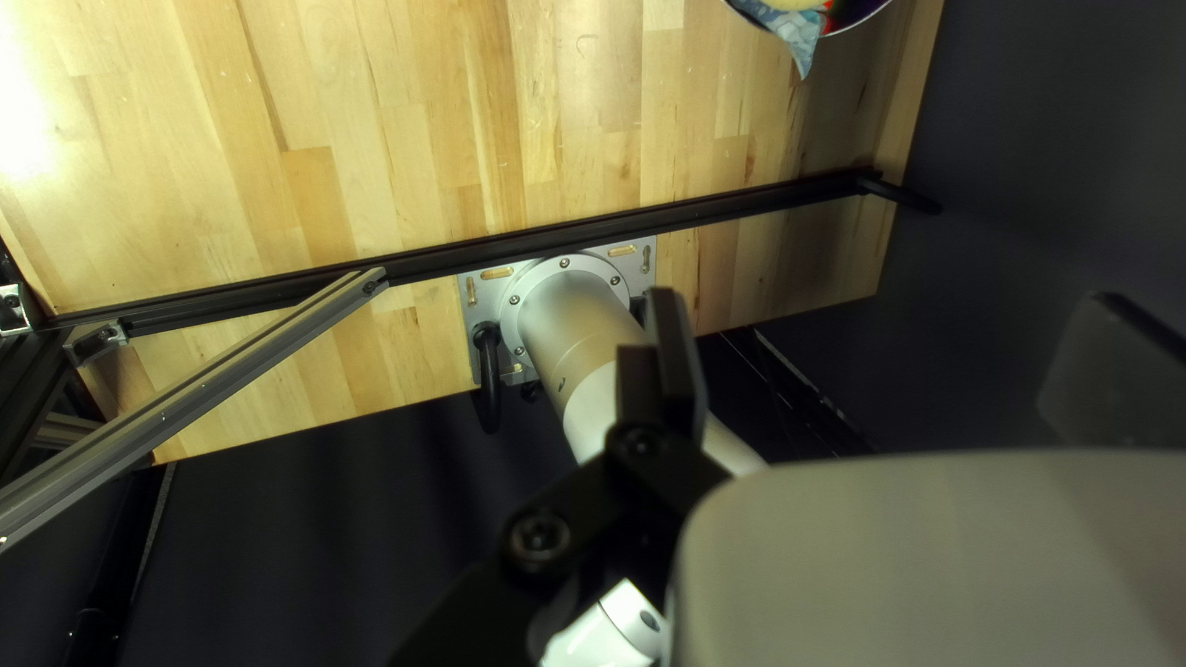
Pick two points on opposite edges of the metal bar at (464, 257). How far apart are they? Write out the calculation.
Physical span: about 64.6 cm
Endpoints: (121, 321), (862, 184)
Span in the image = sqrt((862 - 121)^2 + (321 - 184)^2) = 754 px
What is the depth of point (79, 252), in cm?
46.0
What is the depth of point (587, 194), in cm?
57.0
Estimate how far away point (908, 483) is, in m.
0.07
